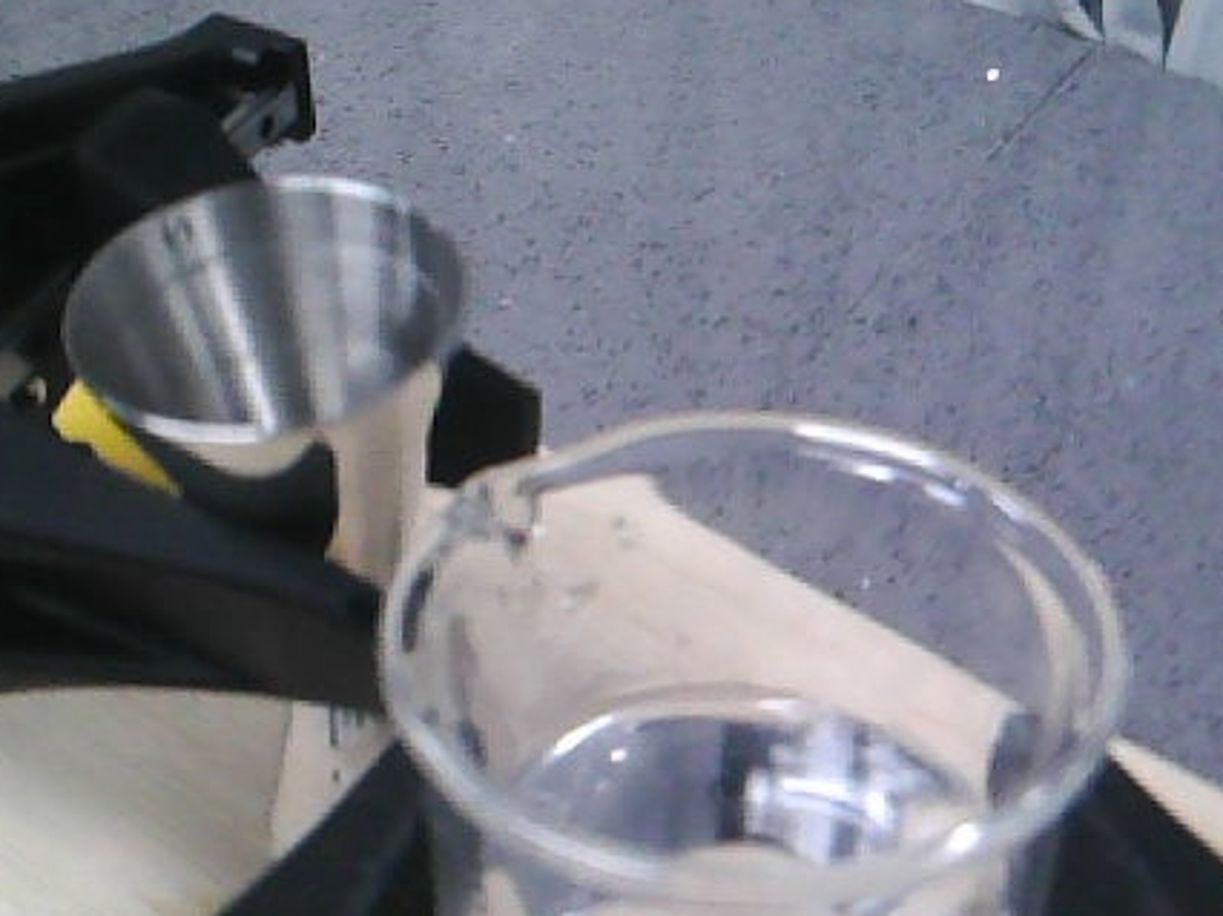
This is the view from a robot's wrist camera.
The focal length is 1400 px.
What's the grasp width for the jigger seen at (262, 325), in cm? 4.6 centimetres
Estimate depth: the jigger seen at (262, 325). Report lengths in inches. 7.3 inches
